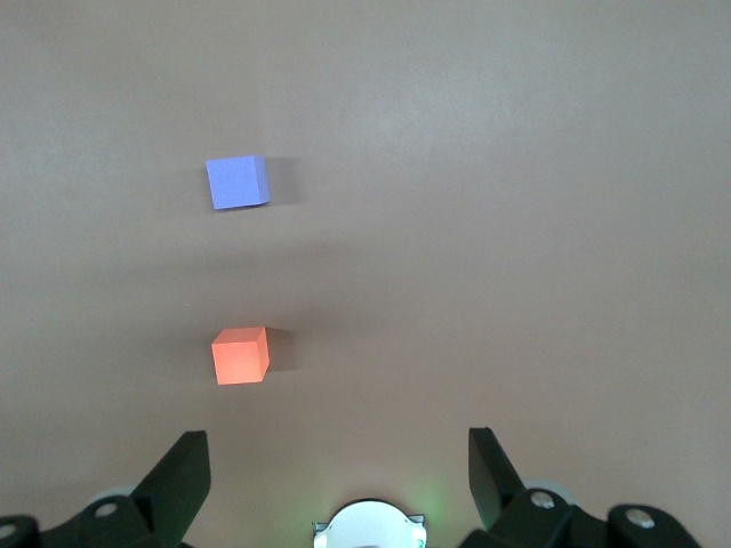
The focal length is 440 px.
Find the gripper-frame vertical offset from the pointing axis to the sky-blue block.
0.129 meters up
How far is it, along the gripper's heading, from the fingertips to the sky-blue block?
Roughly 0.400 meters
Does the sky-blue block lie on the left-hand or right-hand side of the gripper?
Left
